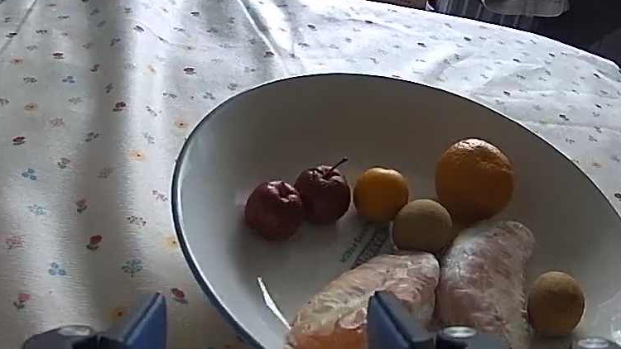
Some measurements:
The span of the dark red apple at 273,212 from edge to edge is 0.024 m.
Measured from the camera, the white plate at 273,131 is 0.285 m away.
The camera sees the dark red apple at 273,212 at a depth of 0.250 m.
